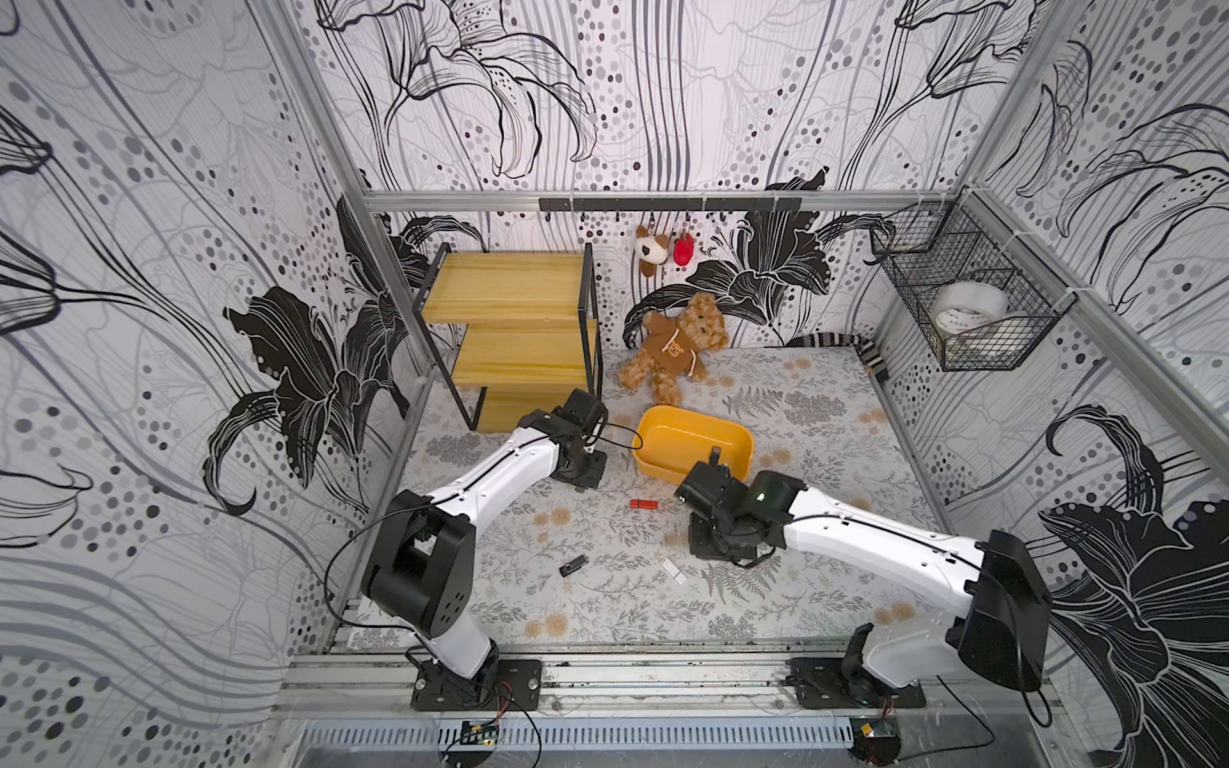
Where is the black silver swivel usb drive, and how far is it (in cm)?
(580, 561), 88.2 cm
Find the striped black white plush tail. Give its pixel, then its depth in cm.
(870, 352), 122.9 cm
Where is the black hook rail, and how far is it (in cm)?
(545, 204), 91.9 cm
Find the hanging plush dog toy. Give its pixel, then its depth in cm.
(652, 251), 96.2 cm
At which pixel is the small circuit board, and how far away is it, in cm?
(468, 732), 72.8 cm
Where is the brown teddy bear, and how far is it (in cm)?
(676, 349), 112.2 cm
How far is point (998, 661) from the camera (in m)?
0.431
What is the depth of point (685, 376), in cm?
116.7
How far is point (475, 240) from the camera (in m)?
1.024
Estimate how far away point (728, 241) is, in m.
1.044
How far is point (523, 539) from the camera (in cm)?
91.8
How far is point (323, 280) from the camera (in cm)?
84.4
